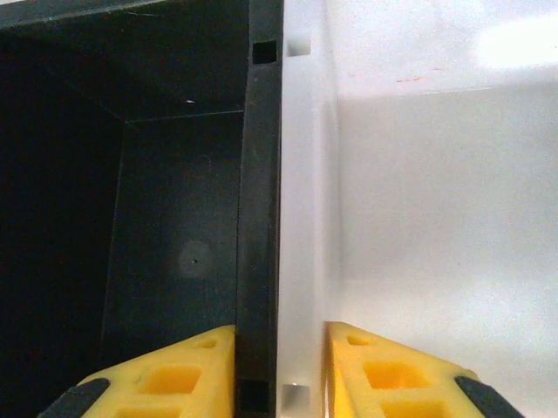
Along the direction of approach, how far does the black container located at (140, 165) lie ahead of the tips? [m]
0.114 m.
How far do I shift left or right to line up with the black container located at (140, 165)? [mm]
77 mm left.
